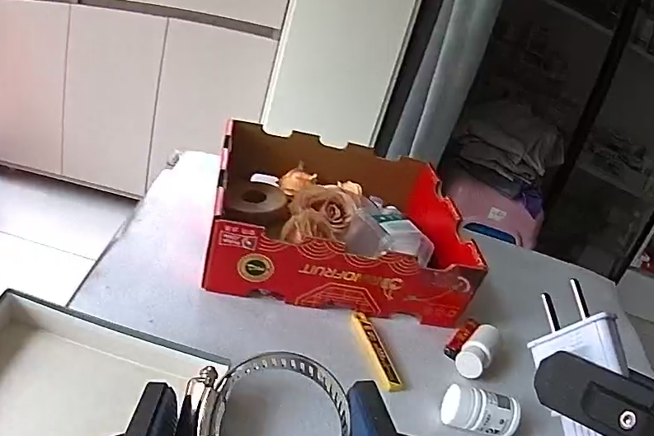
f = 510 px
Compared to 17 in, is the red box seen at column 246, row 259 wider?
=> No
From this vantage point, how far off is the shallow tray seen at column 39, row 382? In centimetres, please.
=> The shallow tray seen at column 39, row 382 sits about 37.0 cm away.
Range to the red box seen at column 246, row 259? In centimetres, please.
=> Estimated at 47.9 cm.
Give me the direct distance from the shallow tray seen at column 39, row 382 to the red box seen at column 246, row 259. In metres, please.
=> I'd say 0.219 m.
